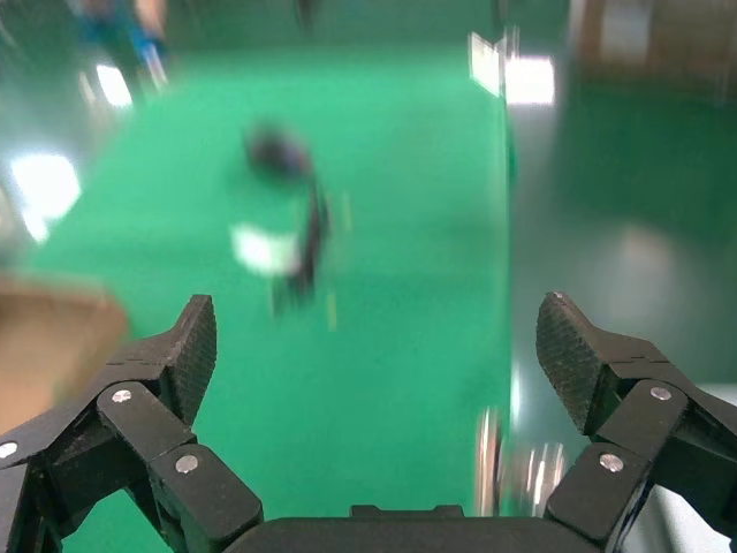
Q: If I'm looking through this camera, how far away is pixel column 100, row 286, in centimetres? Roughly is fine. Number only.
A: 50
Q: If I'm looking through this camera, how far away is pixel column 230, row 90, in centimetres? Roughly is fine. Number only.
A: 66
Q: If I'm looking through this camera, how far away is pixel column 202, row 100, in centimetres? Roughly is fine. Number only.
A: 65
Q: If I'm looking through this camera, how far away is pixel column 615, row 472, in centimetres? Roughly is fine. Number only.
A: 9
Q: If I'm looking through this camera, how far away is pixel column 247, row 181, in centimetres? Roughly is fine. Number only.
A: 56
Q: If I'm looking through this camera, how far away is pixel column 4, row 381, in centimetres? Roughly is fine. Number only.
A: 44
